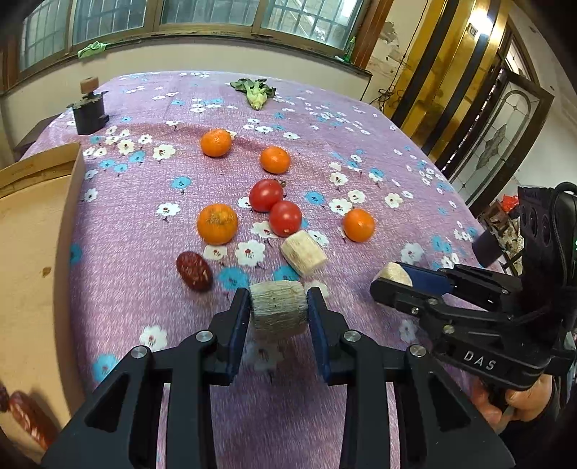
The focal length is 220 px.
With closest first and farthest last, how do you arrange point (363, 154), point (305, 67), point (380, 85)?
point (363, 154) → point (305, 67) → point (380, 85)

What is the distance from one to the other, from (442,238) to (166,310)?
0.346 metres

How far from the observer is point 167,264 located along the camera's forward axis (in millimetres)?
153

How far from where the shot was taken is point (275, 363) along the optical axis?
0.425 feet

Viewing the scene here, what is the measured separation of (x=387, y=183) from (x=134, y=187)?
0.343 m

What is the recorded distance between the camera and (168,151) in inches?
9.02

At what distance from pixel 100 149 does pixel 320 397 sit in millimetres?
359

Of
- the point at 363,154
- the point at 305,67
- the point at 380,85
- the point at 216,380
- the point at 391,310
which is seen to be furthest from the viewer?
the point at 380,85

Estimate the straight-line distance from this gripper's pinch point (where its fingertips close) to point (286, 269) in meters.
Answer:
0.048

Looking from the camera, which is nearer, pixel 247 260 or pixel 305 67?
pixel 247 260

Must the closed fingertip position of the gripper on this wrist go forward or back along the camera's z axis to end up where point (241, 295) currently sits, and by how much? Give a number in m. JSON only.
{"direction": "back", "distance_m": 0.018}

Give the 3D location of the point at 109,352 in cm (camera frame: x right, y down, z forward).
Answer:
(-11.1, 7.6, 10.0)

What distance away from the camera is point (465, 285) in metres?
0.128

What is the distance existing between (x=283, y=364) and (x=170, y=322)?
80 mm

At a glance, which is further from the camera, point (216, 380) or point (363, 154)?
point (363, 154)

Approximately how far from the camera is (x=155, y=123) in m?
0.247

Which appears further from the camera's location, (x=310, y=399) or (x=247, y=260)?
(x=247, y=260)

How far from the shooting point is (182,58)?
856 mm

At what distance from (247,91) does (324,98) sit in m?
0.267

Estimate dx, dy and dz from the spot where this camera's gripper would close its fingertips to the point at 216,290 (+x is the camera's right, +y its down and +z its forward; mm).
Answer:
(-43, 4, 21)

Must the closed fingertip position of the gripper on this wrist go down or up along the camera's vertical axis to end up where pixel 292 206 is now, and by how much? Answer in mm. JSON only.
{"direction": "up", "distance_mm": 60}

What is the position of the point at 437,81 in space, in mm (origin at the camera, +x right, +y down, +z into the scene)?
(1133, -1094, 962)

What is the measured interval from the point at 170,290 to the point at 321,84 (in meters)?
1.453

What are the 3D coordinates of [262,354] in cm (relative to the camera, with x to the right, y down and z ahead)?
(-1.0, 7.7, 13.2)

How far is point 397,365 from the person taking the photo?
0.064 m

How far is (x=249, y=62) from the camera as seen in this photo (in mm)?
970

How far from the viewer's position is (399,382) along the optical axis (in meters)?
0.062
